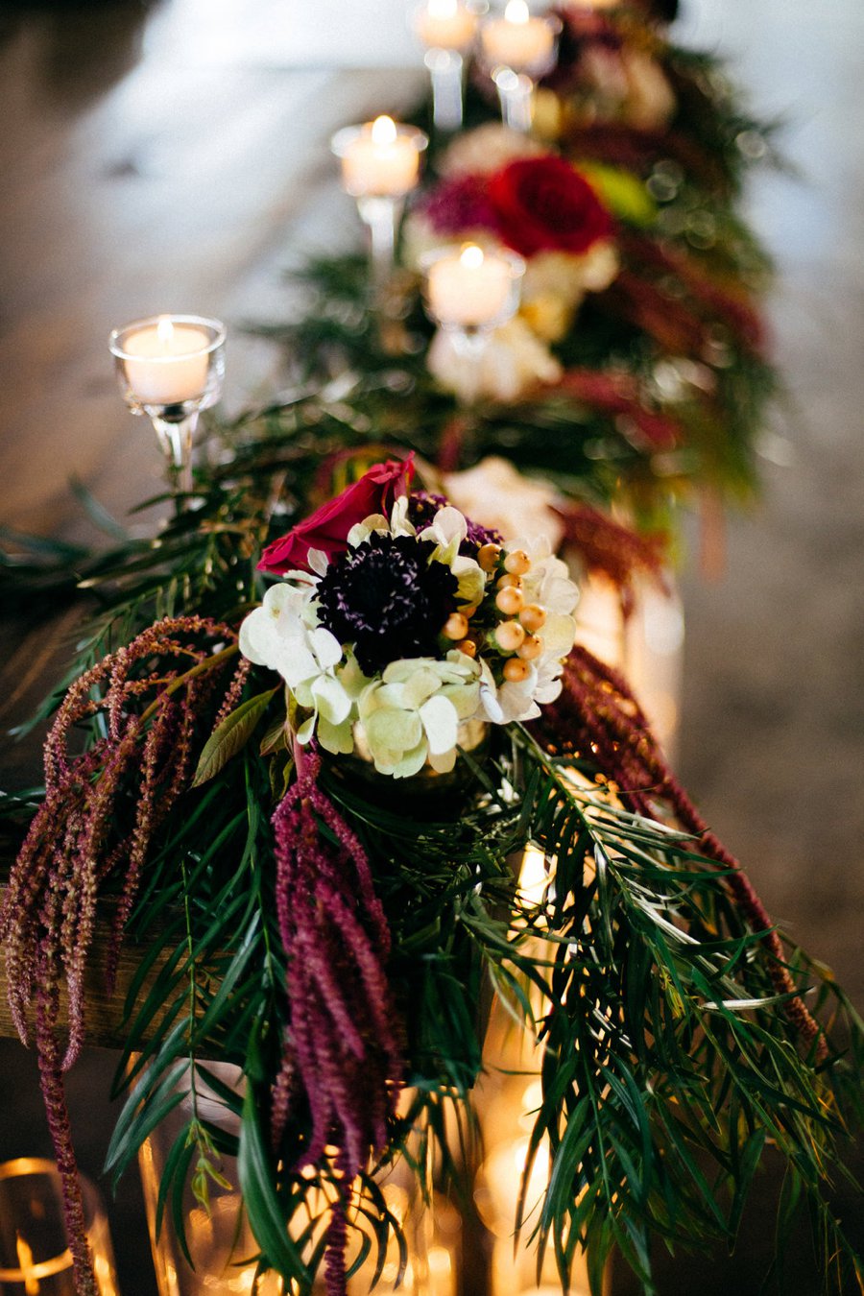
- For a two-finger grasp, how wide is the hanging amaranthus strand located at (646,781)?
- ~0.028 m
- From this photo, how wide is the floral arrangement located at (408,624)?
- ~0.164 m
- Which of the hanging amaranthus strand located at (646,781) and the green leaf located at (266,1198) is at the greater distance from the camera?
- the hanging amaranthus strand
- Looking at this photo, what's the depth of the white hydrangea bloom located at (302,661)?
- ~0.904 m
